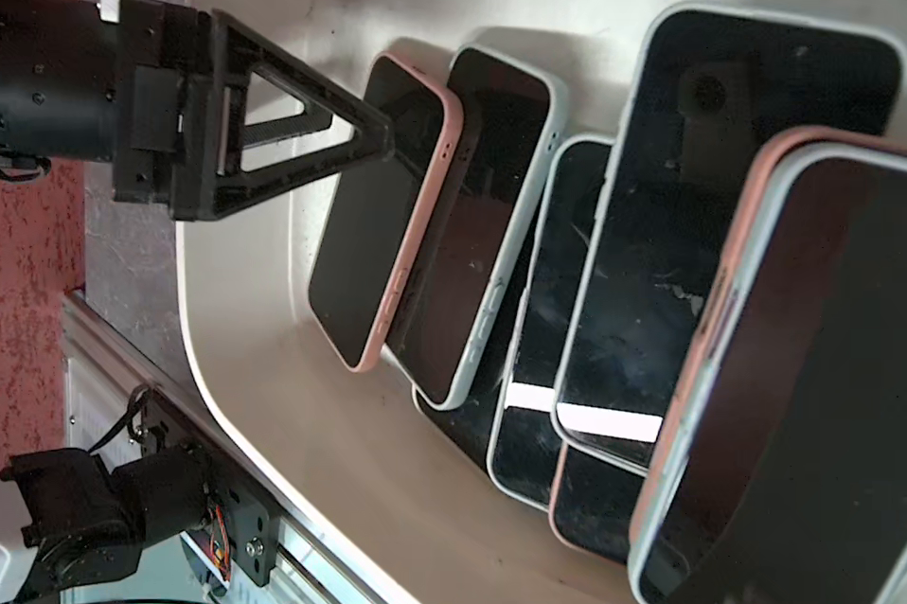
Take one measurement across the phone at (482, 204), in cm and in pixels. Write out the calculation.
Real size: about 15.4 cm
Endpoints: (436, 408), (515, 61)
Size in pixels = sqrt((515 - 436)^2 + (408 - 61)^2) = 356 px
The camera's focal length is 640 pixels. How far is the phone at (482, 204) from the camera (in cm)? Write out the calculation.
Distance = focal length * real size / size in pixels = 640 * 15.4 / 356 = 27.7 cm
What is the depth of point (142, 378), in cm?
60.4
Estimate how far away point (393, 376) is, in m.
0.363
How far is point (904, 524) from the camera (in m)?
0.196
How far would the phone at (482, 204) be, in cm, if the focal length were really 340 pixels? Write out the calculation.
Distance = focal length * real size / size in pixels = 340 * 15.4 / 356 = 14.7 cm
